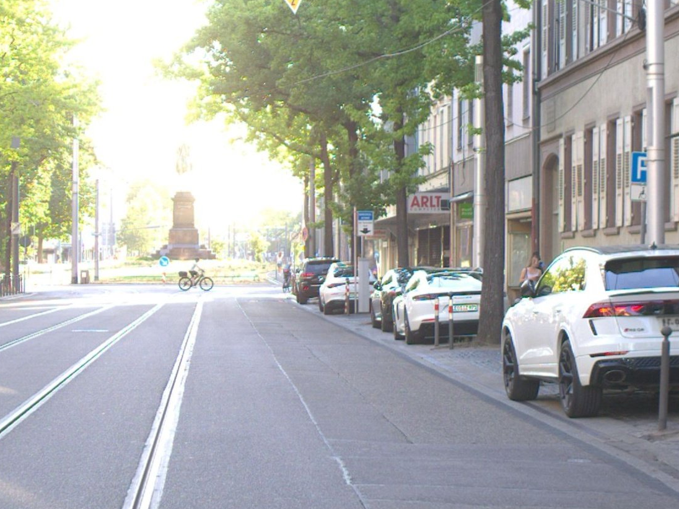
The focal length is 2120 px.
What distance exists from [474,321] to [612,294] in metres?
18.0

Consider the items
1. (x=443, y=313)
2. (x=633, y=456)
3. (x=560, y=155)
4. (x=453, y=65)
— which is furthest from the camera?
(x=560, y=155)

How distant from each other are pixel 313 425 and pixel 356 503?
5904 millimetres

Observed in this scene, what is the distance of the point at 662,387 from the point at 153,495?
8.51m

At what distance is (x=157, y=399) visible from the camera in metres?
22.6

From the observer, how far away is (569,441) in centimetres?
1853

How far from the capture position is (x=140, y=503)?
13.1 m

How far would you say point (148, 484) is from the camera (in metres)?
14.2

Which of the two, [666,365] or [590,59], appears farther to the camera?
[590,59]

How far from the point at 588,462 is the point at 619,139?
33.3 metres

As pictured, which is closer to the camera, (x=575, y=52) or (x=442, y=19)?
(x=442, y=19)

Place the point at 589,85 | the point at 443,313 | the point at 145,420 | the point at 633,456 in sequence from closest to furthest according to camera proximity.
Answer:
the point at 633,456 < the point at 145,420 < the point at 443,313 < the point at 589,85

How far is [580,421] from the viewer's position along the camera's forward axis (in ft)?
69.3

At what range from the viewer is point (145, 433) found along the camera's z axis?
60.3ft

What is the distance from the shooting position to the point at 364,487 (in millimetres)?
14378

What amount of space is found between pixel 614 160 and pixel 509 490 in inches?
1416

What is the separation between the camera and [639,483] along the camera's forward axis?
15.1m

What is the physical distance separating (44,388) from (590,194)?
31287 millimetres

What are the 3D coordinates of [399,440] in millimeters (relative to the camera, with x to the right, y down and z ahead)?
(516, 1575, 18119)

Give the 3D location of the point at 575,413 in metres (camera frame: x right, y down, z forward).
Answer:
(2.42, 1.62, 21.89)

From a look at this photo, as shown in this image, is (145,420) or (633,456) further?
(145,420)

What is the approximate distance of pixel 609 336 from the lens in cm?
2068

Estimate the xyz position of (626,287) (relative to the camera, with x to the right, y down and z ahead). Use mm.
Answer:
(2816, 325, 21038)
